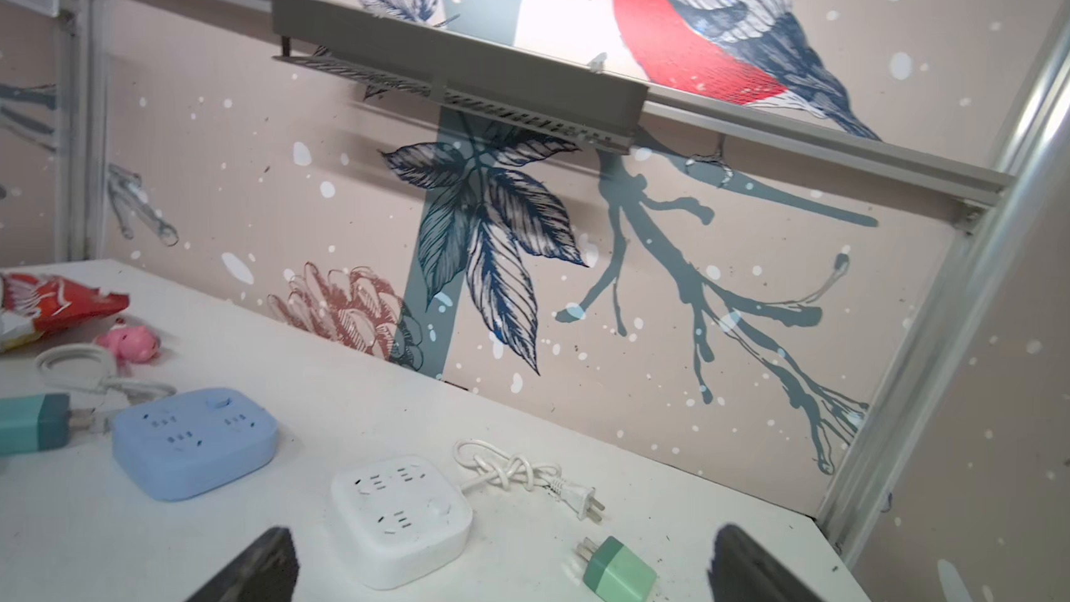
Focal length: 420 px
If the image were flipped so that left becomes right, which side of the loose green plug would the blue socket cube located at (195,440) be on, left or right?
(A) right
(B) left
A

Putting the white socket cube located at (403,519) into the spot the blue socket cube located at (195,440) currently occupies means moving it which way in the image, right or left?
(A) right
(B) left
B

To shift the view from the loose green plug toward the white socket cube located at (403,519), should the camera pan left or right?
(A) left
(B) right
A

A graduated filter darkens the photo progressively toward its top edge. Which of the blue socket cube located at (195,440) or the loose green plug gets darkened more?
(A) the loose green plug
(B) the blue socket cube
B

